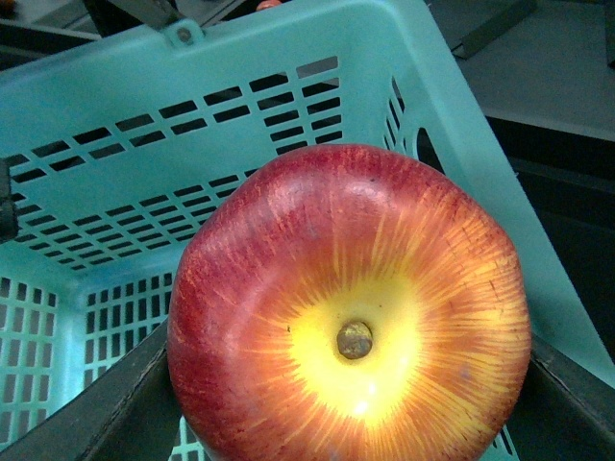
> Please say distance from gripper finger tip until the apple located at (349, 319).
1.3 inches, roughly.
